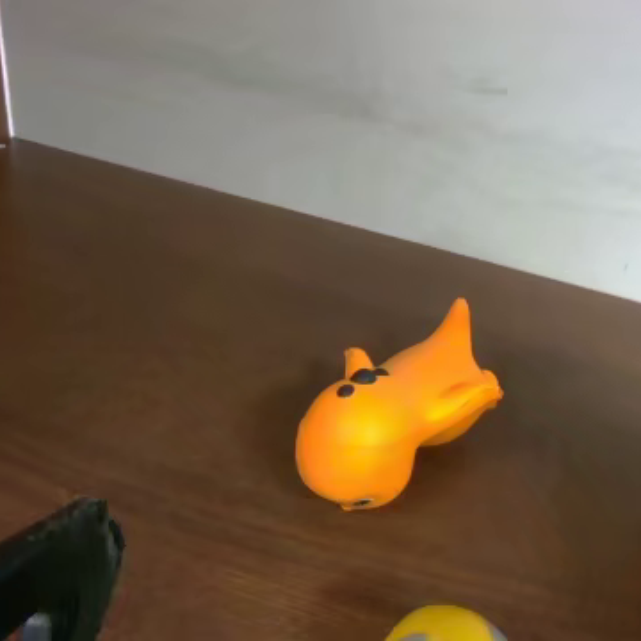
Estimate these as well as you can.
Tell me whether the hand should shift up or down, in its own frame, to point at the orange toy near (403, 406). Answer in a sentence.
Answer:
In the tool frame, the vertical direction toward the orange toy near (403, 406) is down.
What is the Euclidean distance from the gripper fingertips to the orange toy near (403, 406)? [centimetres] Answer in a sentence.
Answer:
The distance from the fingertips to the orange toy near (403, 406) is 20.3 centimetres.
